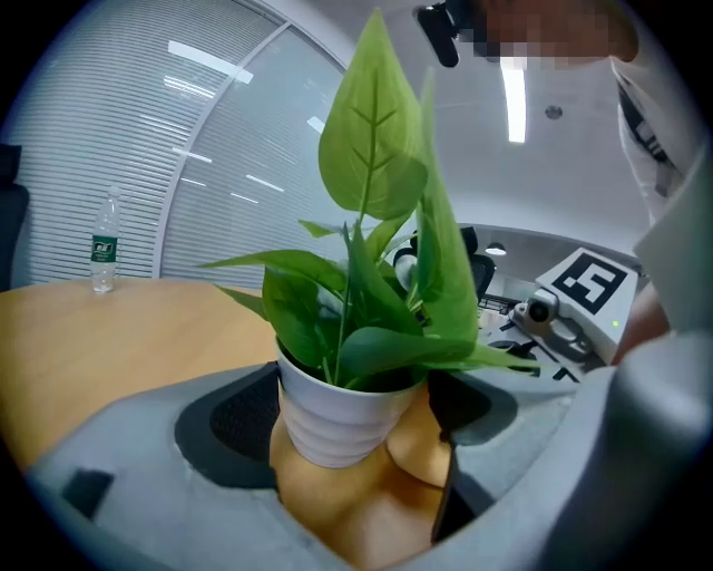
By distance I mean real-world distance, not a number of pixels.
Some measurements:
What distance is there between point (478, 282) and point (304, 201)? roughly 97.1 cm
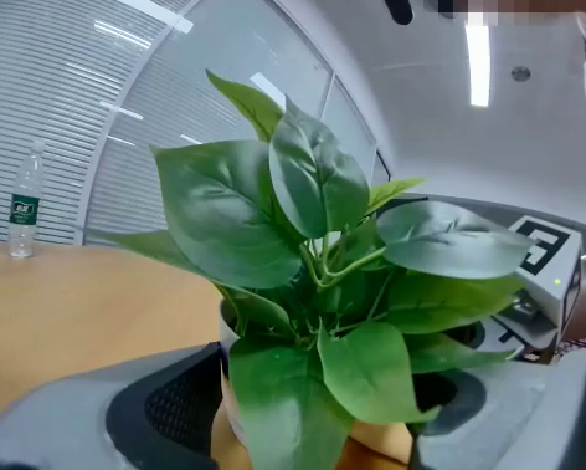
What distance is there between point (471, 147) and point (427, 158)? roughly 74.1 cm
